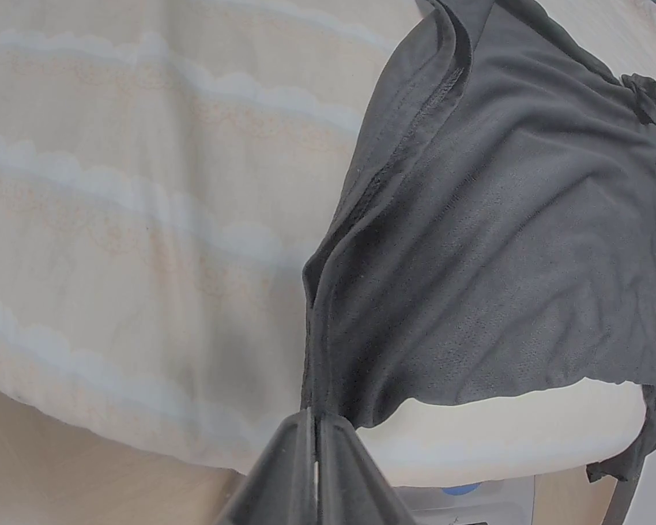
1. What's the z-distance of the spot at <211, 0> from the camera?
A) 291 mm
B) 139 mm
B
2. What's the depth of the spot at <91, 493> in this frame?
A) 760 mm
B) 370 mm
B
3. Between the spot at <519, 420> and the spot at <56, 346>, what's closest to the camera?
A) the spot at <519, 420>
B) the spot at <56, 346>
B
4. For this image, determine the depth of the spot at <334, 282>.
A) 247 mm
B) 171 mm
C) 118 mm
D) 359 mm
C
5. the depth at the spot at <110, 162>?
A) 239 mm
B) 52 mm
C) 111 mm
C
